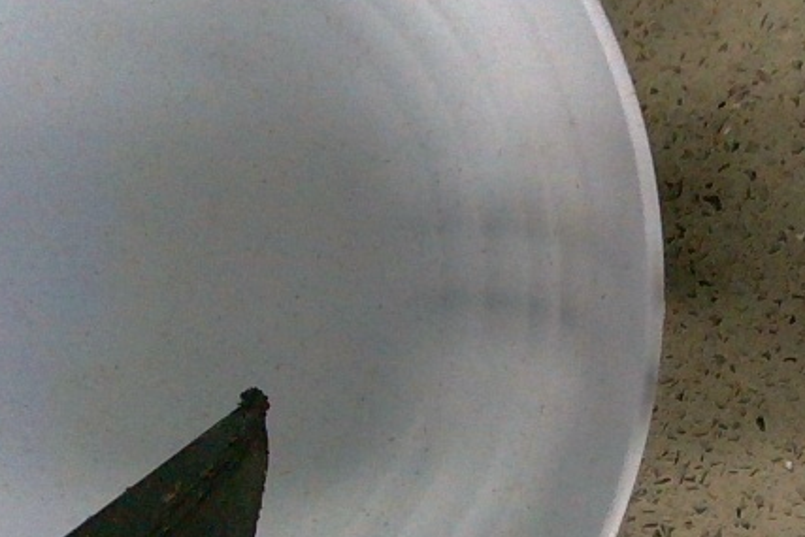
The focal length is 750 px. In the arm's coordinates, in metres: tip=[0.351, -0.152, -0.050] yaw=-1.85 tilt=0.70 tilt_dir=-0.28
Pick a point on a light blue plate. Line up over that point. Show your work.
Light blue plate: at (246, 119)
Going straight down, the gripper lands at: (549, 418)
Error right in the image ≈ -0.061 m
Error up in the image ≈ 0.055 m
Image right, in the arm's axes = (cos(yaw), sin(yaw)) = (cos(-1.85), sin(-1.85)) = (-0.276, -0.961)
Image up, in the arm's axes = (-sin(yaw), cos(yaw)) = (0.961, -0.276)
Move = error right × image right + error up × image up = -0.061 × (-0.276, -0.961) + 0.055 × (0.961, -0.276) = (0.070, 0.043) m
Goal = tip + move = (0.351, -0.152) + (0.070, 0.043) = (0.421, -0.109) m
Distance to move = √(0.070² + 0.043²) = 0.082 m
Lined up to begin with (within 0.02 m)? 0.082 ≥ 0.02, so no
